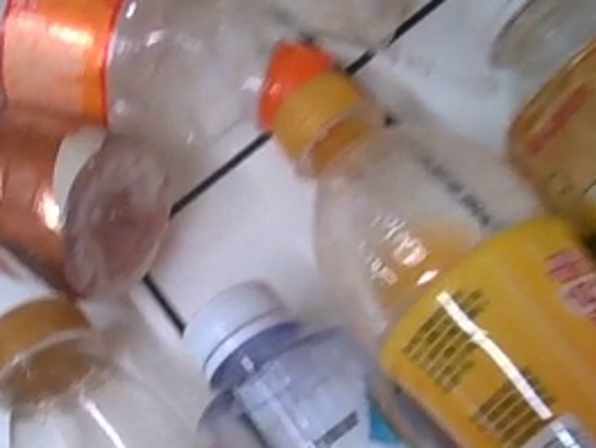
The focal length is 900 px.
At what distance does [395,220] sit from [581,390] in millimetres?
67

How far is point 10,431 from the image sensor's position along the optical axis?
0.276 meters

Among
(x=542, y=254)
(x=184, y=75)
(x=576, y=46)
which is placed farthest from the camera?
(x=184, y=75)

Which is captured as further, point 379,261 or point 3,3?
point 3,3

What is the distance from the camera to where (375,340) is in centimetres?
25.3

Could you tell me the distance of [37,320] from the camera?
27.1 cm

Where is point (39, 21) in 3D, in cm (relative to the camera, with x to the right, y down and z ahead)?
(-8.7, -6.8, 29.8)

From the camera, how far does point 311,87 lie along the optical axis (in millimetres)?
280

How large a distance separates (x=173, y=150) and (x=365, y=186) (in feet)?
0.300

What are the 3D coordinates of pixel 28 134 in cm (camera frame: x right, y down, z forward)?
(-8.4, -2.8, 27.3)

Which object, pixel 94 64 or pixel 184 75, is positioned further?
pixel 184 75

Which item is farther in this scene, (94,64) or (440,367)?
(94,64)

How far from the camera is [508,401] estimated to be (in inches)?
8.80

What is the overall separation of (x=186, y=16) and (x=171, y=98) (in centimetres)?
2.8

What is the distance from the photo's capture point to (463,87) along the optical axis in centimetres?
32.1

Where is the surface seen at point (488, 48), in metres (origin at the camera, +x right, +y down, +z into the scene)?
(0.056, -0.052, 0.285)

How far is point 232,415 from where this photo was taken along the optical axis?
0.257m

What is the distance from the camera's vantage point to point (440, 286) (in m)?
0.233

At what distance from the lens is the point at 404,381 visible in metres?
0.247

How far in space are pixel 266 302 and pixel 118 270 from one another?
0.181 feet

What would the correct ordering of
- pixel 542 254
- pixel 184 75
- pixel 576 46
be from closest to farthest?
1. pixel 542 254
2. pixel 576 46
3. pixel 184 75

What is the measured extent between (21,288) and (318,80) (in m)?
0.134

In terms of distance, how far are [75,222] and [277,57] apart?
8.8cm
